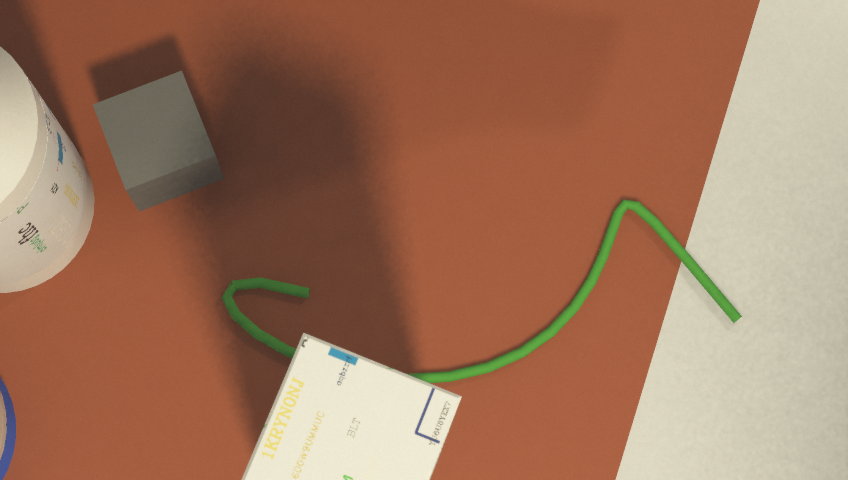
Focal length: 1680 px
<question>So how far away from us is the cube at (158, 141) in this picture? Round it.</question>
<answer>0.55 m</answer>
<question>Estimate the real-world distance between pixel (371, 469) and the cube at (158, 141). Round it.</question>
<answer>0.20 m</answer>
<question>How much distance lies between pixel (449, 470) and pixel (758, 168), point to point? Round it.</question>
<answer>0.15 m</answer>
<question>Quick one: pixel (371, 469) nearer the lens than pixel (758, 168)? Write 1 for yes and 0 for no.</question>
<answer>1</answer>
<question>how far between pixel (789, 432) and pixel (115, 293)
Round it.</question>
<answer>0.23 m</answer>
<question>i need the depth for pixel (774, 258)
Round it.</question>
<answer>0.58 m</answer>
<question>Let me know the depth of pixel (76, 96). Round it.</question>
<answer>0.58 m</answer>
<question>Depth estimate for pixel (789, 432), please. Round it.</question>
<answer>0.56 m</answer>
